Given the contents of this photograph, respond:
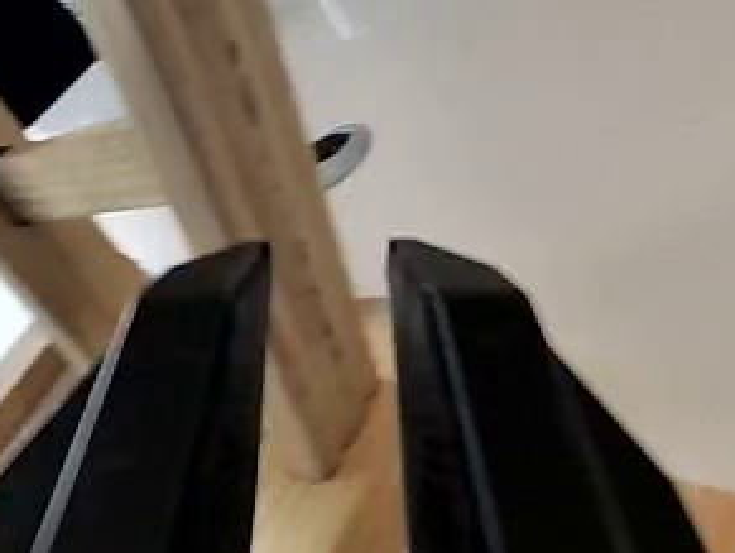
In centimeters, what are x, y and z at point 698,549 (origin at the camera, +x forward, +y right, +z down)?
(6.3, 2.5, 2.1)

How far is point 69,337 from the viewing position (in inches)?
10.95

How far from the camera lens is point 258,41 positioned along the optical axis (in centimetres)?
16.8

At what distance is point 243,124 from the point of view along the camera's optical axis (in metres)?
0.172

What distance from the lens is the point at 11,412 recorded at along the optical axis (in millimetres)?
395

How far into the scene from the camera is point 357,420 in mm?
239

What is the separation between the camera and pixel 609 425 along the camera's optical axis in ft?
0.231

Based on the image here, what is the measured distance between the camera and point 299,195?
0.193m

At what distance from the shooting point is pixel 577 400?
7.1cm

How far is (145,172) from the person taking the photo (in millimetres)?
201
